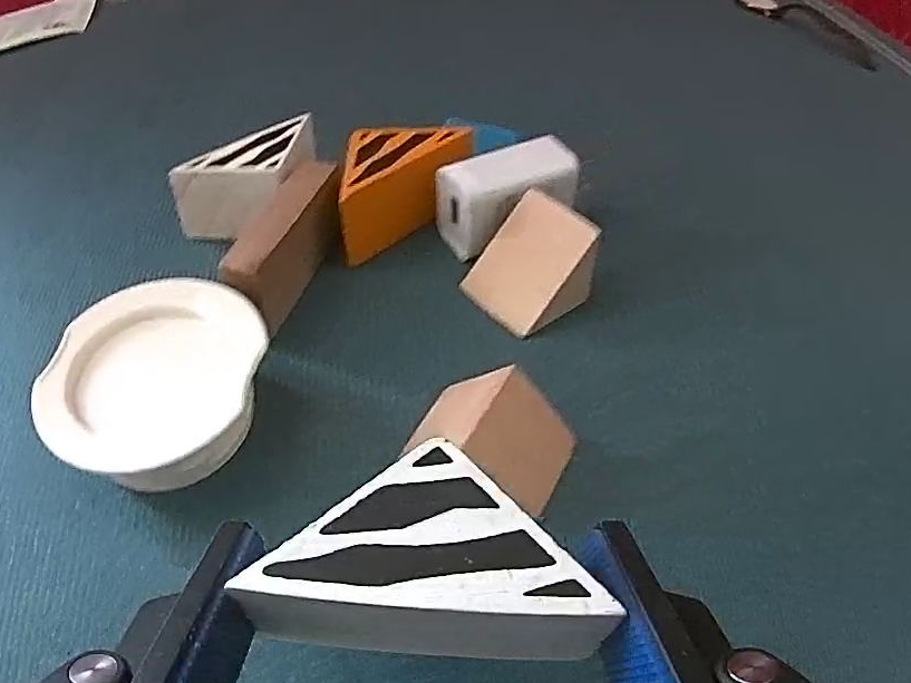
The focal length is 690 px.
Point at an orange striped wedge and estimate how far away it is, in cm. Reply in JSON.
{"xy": [387, 188], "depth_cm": 21.8}
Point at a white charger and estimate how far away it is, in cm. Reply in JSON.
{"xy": [501, 184], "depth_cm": 21.2}
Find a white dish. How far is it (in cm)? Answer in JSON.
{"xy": [145, 382], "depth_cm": 16.9}
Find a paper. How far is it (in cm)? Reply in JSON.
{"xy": [18, 40], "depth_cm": 42.7}
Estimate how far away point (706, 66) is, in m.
0.351
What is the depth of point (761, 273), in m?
0.224
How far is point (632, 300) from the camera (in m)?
0.215
